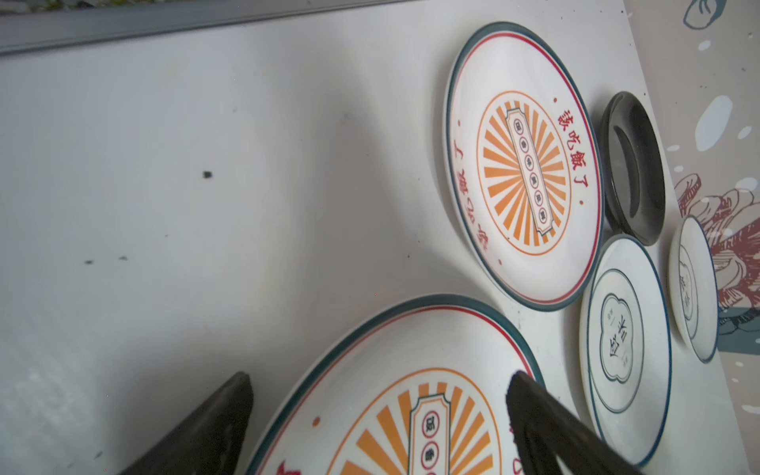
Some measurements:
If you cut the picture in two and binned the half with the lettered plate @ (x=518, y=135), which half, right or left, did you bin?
Right.
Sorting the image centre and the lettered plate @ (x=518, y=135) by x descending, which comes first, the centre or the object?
The object.
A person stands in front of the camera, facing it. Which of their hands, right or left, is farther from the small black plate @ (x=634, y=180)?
Right.
